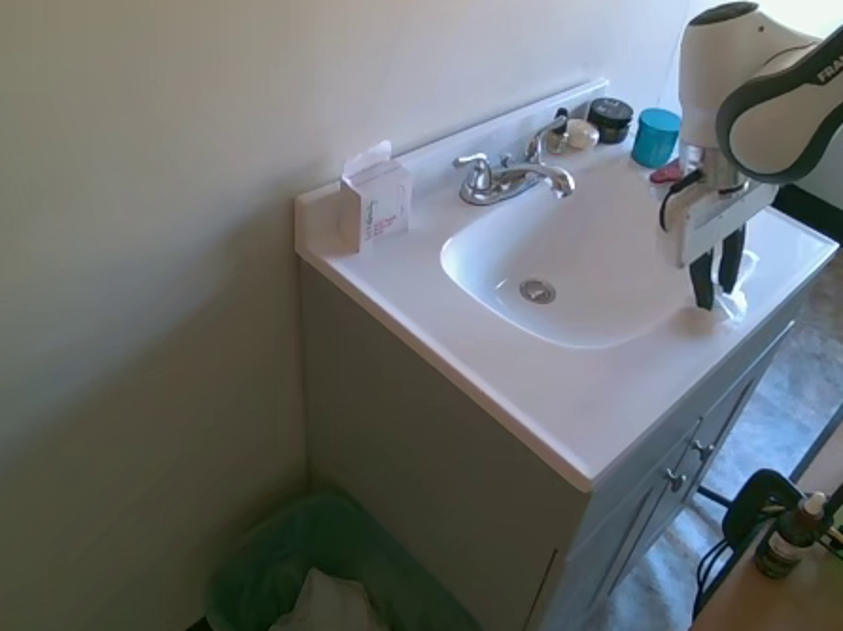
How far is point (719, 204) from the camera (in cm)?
83.0
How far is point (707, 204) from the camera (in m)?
0.810
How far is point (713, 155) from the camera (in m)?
0.780
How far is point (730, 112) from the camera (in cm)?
66.5
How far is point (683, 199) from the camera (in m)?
0.801
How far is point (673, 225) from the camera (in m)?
0.793
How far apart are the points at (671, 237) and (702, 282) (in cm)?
11.3
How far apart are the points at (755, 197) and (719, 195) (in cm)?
7.9
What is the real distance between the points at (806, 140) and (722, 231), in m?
0.222
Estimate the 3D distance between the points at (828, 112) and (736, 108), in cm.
7.6
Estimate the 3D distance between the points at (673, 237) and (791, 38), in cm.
22.0
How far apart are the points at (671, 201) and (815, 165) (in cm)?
16.6
